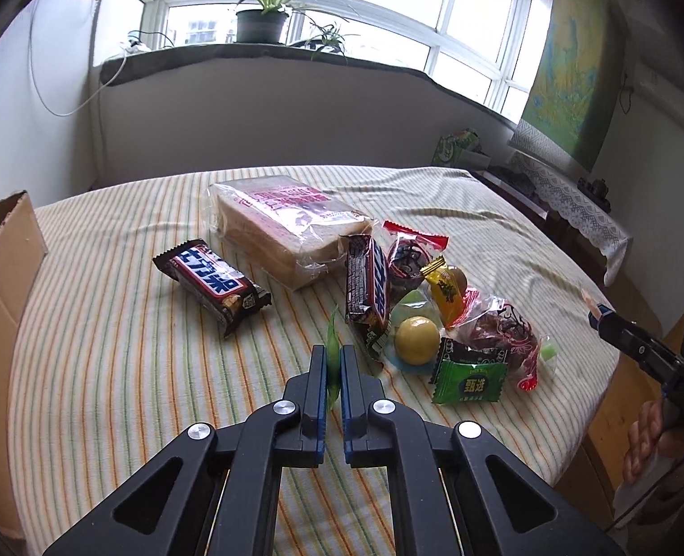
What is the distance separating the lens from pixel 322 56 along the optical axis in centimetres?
53.2

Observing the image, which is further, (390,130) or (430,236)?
(390,130)

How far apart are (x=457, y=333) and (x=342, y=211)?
11.5cm

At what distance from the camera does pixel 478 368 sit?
0.134 metres

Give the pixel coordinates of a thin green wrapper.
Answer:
[334, 343]

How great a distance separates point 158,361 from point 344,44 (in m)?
1.608

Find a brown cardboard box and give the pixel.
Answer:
(7, 275)

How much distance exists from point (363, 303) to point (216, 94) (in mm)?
658

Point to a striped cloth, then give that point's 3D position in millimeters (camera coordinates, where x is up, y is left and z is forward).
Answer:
[114,343], at (-36, 128, 113)

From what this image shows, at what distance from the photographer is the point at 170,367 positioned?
0.378 ft

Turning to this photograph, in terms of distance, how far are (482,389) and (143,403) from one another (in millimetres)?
178

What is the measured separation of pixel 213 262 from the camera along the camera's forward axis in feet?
0.498

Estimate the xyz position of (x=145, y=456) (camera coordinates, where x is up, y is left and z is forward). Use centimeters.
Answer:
(-7.9, 8.6, 7.8)

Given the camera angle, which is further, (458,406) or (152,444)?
(458,406)

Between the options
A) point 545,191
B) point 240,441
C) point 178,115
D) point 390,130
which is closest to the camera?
point 240,441

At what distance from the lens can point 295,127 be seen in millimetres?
647

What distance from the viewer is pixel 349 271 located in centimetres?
15.6

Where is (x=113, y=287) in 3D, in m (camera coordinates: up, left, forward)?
(-0.006, 0.154, 0.139)

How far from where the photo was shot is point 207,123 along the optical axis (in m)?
0.542

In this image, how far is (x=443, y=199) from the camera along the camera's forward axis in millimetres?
351
